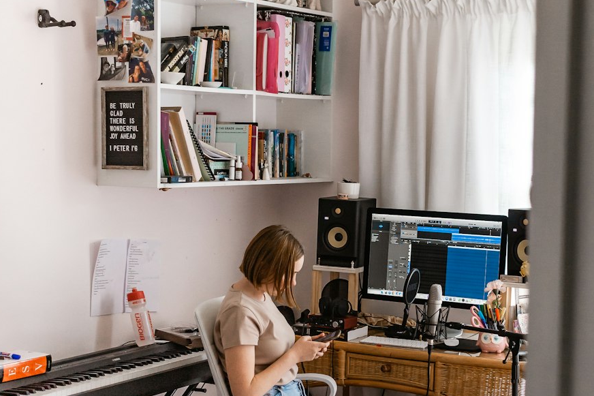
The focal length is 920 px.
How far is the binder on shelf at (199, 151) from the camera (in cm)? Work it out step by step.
Edge pixels: (188, 120), (205, 181)
Actual size across the line of sight: about 25.7 cm
Apparent size = sqrt((205 - 188)^2 + (181 - 120)^2) = 63 px
Distance = focal length * actual size / apparent size = 920 * 25.7 / 63 = 375.3 cm
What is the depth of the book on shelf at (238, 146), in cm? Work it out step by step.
Edge pixels: (242, 122), (243, 177)
Actual size across the line of sight: about 24.0 cm
Apparent size = sqrt((243 - 242)^2 + (177 - 122)^2) = 55 px
Distance = focal length * actual size / apparent size = 920 * 24.0 / 55 = 401.5 cm
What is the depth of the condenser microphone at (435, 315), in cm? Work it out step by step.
Edge pixels: (437, 284), (429, 339)
Actual size across the line of sight: about 23.6 cm
Apparent size = sqrt((437 - 429)^2 + (339 - 284)^2) = 56 px
Distance = focal length * actual size / apparent size = 920 * 23.6 / 56 = 387.7 cm
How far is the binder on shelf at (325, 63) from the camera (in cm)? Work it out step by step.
Edge pixels: (326, 21), (323, 95)
Actual size across the line of sight: about 35.8 cm
Apparent size = sqrt((326 - 323)^2 + (95 - 21)^2) = 74 px
Distance = focal length * actual size / apparent size = 920 * 35.8 / 74 = 445.1 cm
